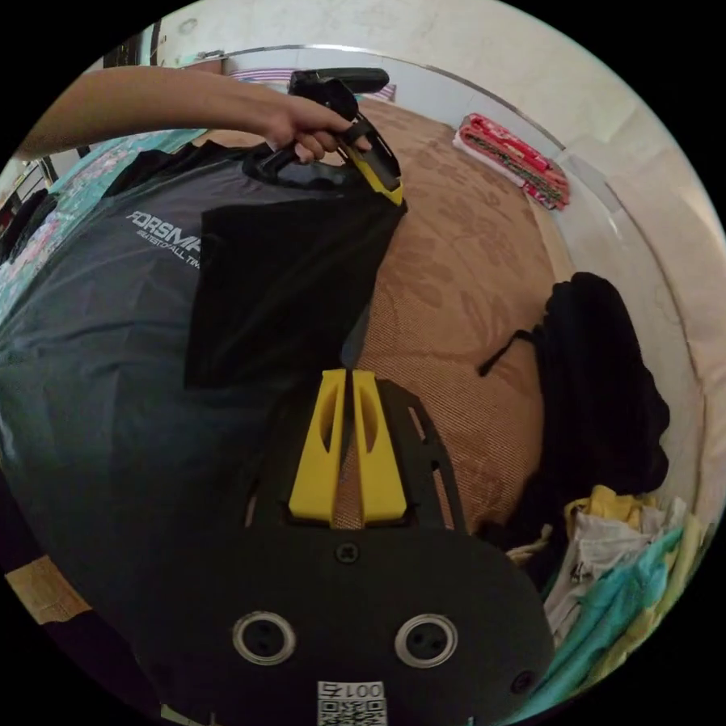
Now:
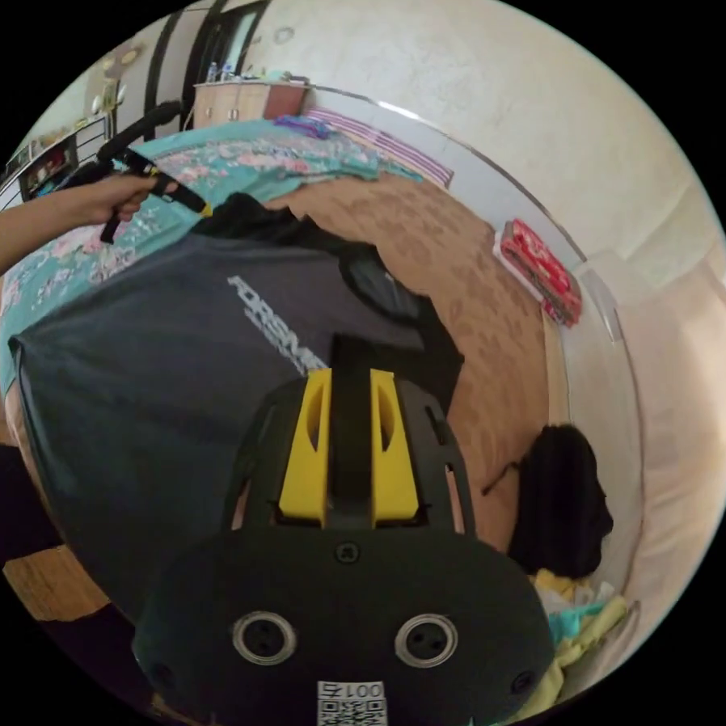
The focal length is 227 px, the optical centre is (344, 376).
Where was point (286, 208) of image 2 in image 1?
[190, 144]
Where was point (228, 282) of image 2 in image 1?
[134, 220]
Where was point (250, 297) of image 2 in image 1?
[145, 218]
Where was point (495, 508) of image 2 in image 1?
[507, 394]
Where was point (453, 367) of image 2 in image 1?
[396, 218]
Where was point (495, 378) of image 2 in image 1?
[468, 237]
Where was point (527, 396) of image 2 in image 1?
[522, 261]
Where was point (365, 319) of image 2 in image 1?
[267, 195]
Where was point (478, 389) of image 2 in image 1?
[443, 244]
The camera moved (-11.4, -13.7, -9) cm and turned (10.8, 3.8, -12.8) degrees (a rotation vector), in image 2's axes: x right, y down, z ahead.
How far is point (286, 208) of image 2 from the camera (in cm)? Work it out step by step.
Match in image 1: (190, 144)
Lens distortion: too large to triangulate
Estimated depth ≈ 43.9 cm
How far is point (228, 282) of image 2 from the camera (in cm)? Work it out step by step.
Match in image 1: (134, 220)
Lens distortion: too large to triangulate
Estimated depth ≈ 33.3 cm
